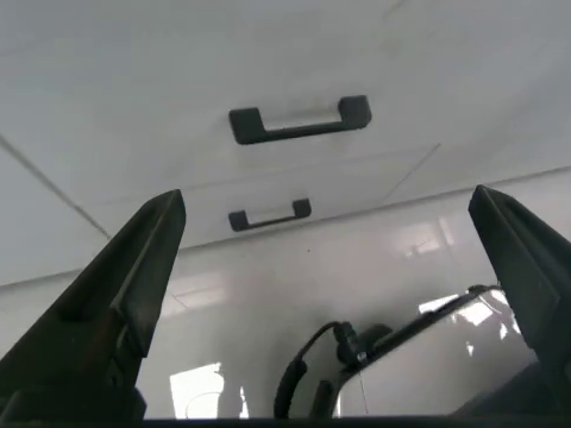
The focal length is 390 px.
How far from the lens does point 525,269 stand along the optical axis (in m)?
0.096

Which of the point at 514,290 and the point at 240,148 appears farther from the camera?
the point at 240,148

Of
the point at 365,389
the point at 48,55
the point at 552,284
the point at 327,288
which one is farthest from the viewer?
the point at 327,288

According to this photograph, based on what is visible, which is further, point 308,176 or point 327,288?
point 327,288

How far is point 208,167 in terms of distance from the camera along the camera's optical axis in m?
0.354

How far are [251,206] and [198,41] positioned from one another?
0.271 metres

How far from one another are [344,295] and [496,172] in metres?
0.317

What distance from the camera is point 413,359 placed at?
0.433 metres

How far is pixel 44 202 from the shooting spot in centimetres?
34.0

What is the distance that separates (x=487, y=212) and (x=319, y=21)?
160mm

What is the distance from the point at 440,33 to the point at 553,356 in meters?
0.237

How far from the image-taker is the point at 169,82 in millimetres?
241

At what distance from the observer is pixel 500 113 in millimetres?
396

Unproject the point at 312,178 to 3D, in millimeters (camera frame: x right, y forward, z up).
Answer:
(30, 439, 39)

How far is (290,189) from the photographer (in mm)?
449

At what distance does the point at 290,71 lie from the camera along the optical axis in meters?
0.259

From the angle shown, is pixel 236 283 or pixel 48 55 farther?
pixel 236 283

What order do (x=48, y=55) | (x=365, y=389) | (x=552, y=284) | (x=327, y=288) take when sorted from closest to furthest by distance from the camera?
(x=552, y=284), (x=48, y=55), (x=365, y=389), (x=327, y=288)

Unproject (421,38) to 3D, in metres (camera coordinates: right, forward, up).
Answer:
(0.092, 0.258, 0.119)

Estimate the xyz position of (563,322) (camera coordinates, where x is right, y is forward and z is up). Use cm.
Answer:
(6.1, 8.1, -2.4)

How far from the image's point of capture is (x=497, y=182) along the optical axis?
27.24 inches

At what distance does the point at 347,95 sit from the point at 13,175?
25.7 cm

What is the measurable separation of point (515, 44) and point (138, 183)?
0.330 metres
